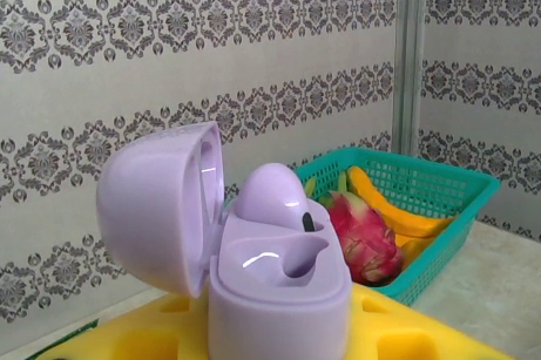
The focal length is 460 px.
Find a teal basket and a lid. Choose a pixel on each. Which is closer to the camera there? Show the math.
Teal basket: pixel (423, 187), depth ≈ 71.3 cm
Lid: pixel (162, 177), depth ≈ 6.7 cm
Compare the depths: 6.7 < 71.3
Closer to the camera: lid
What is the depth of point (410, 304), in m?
0.538
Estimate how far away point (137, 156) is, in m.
0.070
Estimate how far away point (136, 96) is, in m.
0.550
